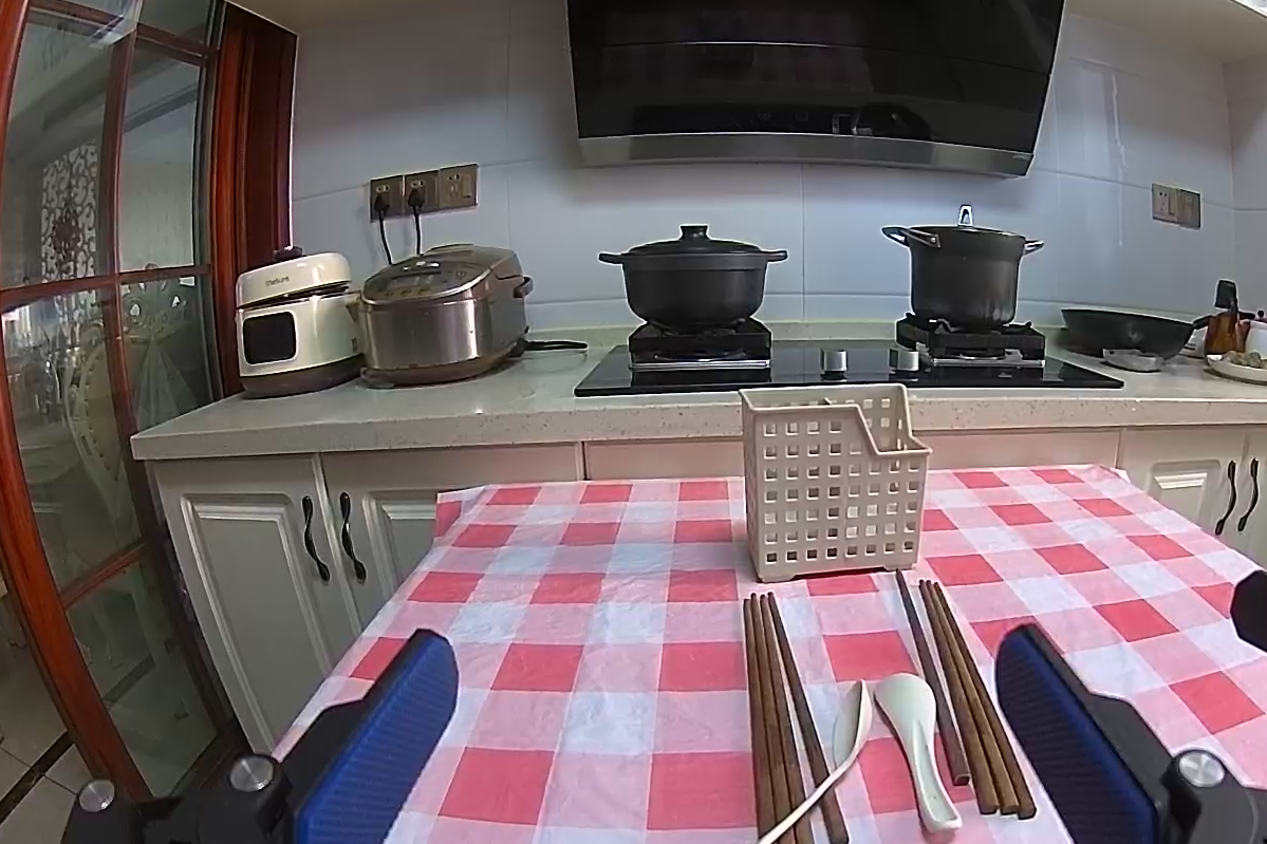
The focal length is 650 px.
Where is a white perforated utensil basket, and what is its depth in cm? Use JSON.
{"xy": [833, 460], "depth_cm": 50.5}
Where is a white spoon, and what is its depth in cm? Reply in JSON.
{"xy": [902, 693], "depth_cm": 36.4}
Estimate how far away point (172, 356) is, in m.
1.091
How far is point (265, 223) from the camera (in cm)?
113.4
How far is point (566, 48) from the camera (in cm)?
113.7
